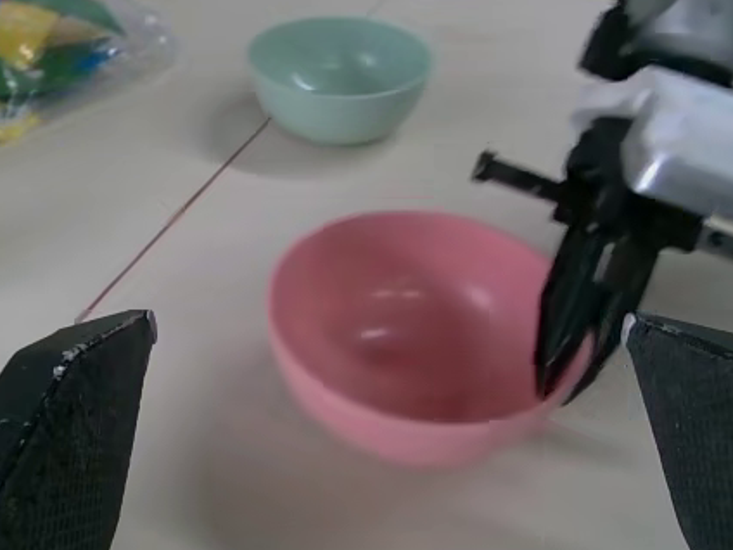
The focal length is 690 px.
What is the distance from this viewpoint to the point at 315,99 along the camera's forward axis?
0.403 metres

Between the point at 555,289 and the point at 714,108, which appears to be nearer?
the point at 714,108

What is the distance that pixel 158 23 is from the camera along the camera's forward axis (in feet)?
1.645

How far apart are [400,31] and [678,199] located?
31.7 cm

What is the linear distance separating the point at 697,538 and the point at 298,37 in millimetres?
448

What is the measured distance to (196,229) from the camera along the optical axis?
1.258ft

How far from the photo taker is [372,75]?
0.484 metres

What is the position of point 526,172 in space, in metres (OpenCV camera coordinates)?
(0.064, -0.042, 0.282)

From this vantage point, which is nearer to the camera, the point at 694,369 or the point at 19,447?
the point at 19,447

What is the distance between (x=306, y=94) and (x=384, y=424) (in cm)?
24.1

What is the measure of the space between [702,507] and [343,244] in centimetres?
22.7

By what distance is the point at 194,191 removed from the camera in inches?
16.10

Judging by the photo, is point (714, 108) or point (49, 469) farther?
point (714, 108)

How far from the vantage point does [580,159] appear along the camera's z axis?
0.837 ft

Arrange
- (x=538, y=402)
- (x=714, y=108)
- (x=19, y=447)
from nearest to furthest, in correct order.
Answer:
(x=19, y=447) → (x=714, y=108) → (x=538, y=402)

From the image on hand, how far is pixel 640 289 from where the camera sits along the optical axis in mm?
258

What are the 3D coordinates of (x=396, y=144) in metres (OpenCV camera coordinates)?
(0.020, -0.088, 0.464)

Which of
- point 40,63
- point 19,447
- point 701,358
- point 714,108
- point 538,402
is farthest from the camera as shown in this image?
point 40,63

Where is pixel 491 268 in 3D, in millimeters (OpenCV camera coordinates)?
(54, -2, 301)

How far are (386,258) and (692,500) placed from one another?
0.230 metres

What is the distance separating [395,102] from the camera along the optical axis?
419mm

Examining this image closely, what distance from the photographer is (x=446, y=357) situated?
0.306 m

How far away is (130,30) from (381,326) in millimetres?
317
